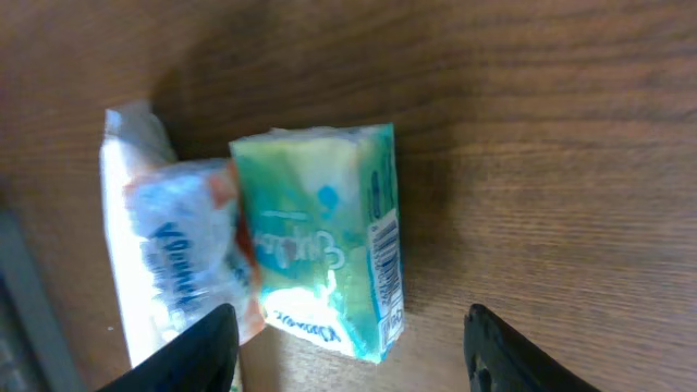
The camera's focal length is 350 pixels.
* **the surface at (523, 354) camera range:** 2.6 in
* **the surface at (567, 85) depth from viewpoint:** 3.7 in
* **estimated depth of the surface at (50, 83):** 10.4 in
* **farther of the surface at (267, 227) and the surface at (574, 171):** The surface at (267, 227)
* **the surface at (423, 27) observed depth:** 4.4 in
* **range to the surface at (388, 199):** 4.6 in
